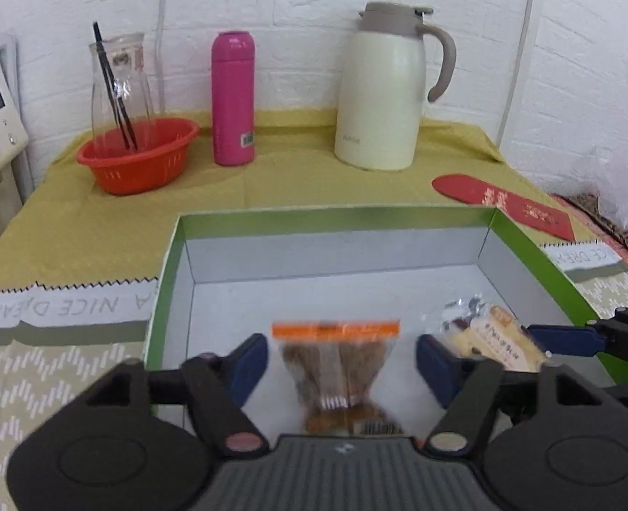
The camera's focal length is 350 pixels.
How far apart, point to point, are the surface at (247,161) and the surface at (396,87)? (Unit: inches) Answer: 9.5 inches.
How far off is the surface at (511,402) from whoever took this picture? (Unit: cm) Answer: 8.1 centimetres.
